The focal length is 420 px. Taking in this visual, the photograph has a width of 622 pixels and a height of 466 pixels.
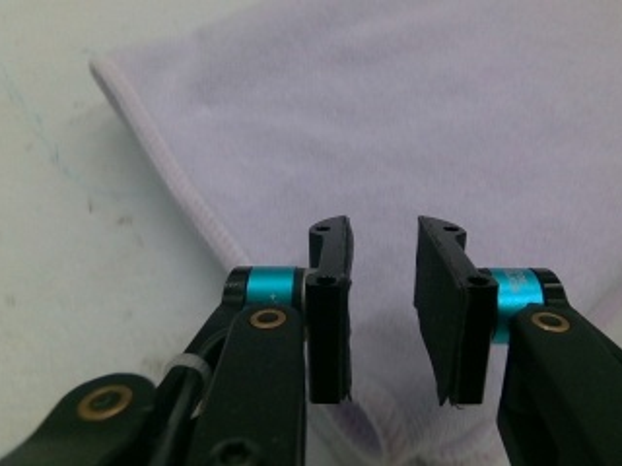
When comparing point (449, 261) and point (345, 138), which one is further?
point (345, 138)

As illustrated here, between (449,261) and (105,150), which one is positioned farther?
(105,150)

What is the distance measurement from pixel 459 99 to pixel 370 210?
0.230 feet

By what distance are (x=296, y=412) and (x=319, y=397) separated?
0.096 ft

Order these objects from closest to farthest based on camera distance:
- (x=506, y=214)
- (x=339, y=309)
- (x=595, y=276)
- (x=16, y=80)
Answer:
(x=339, y=309)
(x=595, y=276)
(x=506, y=214)
(x=16, y=80)

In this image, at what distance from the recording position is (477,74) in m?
0.179

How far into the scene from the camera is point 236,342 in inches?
2.59

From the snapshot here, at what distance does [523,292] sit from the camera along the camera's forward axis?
7.6 centimetres

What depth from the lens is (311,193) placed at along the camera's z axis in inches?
5.82

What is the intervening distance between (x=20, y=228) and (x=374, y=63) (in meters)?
0.148

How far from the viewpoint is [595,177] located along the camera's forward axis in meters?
0.154

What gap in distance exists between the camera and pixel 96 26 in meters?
0.212

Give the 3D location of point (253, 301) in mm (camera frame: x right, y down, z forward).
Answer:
(-11, 13, 82)

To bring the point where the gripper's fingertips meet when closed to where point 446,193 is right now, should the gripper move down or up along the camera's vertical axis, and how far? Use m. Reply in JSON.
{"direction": "up", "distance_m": 0.022}

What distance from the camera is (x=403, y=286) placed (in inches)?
4.81

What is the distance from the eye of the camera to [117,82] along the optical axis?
0.523 ft

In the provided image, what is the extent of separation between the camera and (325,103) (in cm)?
17.0

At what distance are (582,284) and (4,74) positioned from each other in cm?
24.3

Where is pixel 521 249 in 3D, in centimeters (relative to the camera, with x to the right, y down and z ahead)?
(6.8, 0.5, 13.2)

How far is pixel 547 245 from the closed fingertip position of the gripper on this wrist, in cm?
6.2

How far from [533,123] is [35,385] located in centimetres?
19.7

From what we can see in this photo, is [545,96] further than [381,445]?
Yes

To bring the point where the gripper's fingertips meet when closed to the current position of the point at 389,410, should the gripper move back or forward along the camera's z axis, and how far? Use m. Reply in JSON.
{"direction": "back", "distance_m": 0.018}

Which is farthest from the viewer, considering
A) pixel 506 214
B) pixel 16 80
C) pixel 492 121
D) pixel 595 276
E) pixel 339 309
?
pixel 16 80

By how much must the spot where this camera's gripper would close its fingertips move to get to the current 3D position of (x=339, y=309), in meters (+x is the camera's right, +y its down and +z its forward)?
(-0.013, 0.006, -0.037)

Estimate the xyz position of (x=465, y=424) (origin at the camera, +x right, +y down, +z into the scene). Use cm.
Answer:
(3.6, 4.4, 9.5)
